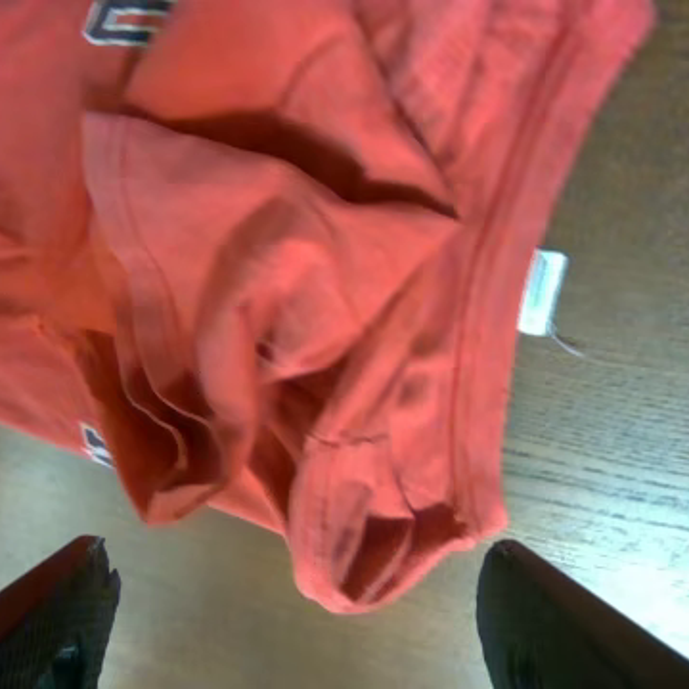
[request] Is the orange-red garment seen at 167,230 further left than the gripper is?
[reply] yes
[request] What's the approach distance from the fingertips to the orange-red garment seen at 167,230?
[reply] approx. 16.5 centimeters
